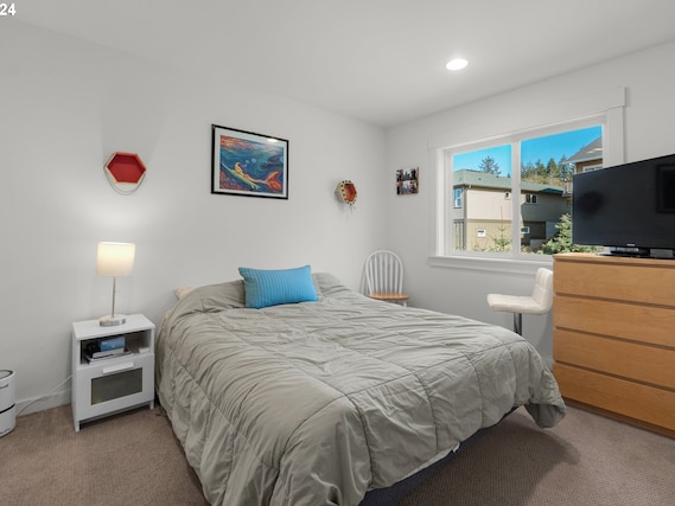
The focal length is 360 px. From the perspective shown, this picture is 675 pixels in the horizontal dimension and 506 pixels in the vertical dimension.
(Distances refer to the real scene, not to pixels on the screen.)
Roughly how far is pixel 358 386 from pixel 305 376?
23cm

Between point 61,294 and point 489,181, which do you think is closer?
point 61,294

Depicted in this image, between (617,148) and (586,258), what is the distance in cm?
97

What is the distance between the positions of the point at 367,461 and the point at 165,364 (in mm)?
1678

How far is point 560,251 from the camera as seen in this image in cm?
323

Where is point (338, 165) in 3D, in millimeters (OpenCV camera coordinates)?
(15, -969, 3984)

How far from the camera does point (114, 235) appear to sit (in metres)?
2.63

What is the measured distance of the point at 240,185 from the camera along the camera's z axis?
3.24 meters

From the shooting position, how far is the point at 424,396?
4.71 ft

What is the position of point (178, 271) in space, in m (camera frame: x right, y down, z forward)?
(-1.29, 0.15, 2.94)

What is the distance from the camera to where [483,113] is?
11.4 feet

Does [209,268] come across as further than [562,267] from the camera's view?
Yes

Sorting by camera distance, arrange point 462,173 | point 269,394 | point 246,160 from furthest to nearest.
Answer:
1. point 462,173
2. point 246,160
3. point 269,394

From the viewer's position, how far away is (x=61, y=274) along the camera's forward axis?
2452 mm

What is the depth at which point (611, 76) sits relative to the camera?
269 cm

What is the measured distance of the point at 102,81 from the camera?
2.58m

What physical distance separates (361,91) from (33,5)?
2.34 metres

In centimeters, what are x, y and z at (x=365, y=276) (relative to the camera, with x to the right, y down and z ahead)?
(34, 28, 425)

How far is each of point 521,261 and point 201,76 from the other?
324cm

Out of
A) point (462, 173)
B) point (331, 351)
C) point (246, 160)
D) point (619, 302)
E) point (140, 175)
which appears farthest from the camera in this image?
point (462, 173)

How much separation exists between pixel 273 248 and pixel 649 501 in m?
2.97

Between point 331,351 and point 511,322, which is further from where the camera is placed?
point 511,322

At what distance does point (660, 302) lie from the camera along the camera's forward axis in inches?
82.4
